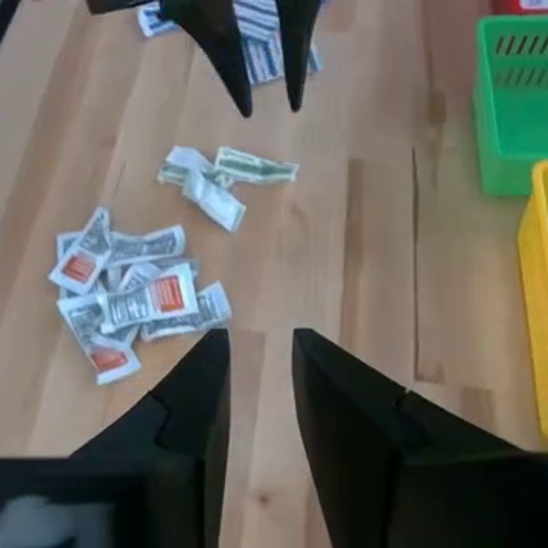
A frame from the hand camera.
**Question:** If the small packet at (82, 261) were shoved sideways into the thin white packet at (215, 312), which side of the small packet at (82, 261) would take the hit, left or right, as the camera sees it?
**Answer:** right

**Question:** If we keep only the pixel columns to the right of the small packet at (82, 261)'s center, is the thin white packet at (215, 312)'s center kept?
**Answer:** yes

